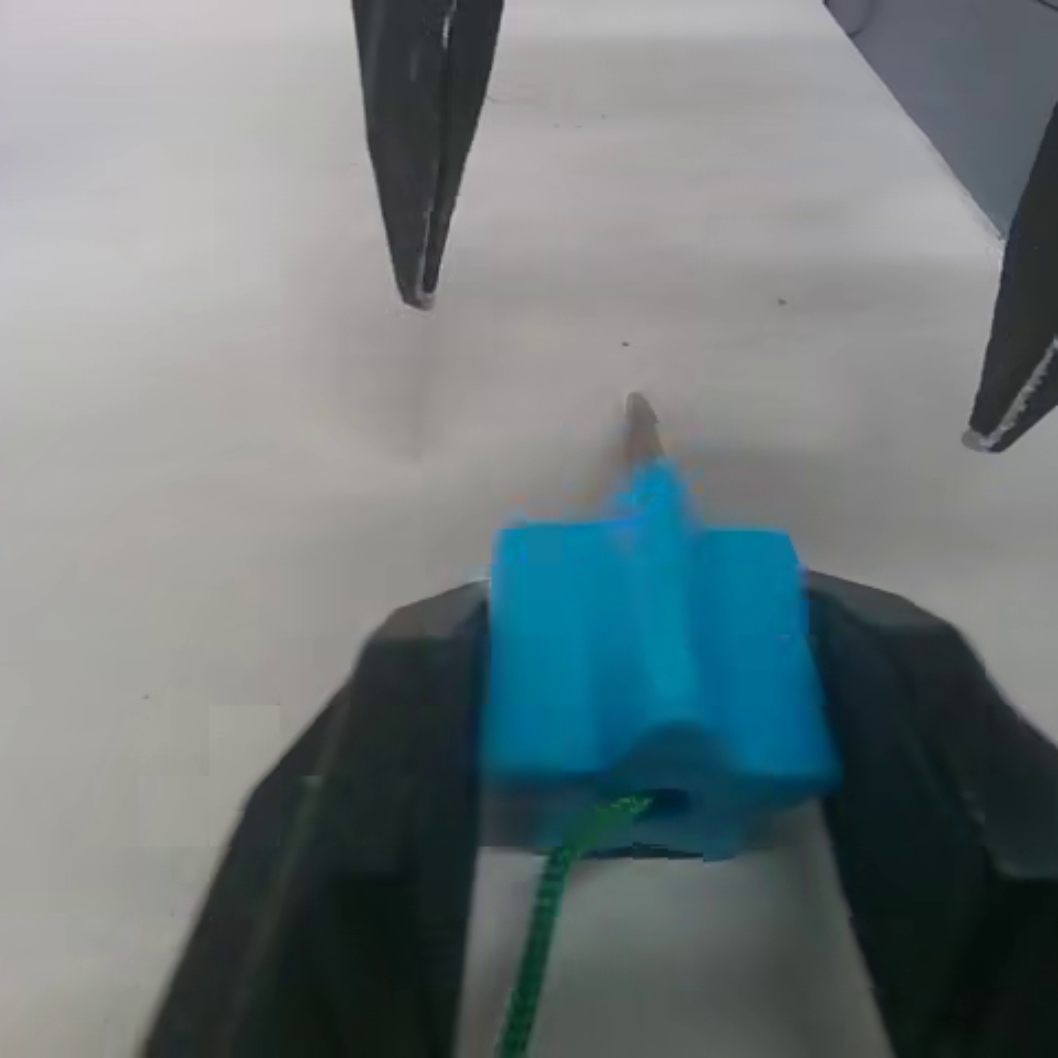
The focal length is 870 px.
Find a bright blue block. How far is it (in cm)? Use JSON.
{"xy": [646, 651], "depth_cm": 7.6}
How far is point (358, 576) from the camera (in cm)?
11.4
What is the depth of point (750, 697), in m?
0.08
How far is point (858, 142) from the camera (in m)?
0.20
